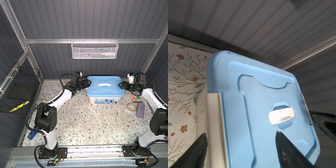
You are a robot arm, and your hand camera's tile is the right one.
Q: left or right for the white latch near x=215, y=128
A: Left!
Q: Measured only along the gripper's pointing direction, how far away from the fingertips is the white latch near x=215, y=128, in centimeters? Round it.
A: Approximately 2 centimeters.
